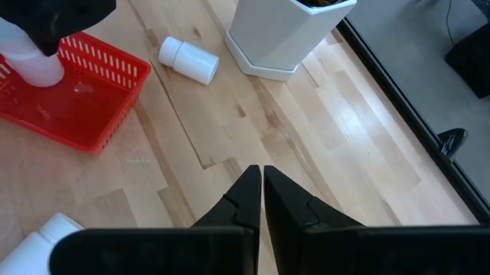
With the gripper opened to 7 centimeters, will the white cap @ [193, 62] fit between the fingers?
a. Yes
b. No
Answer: a. Yes
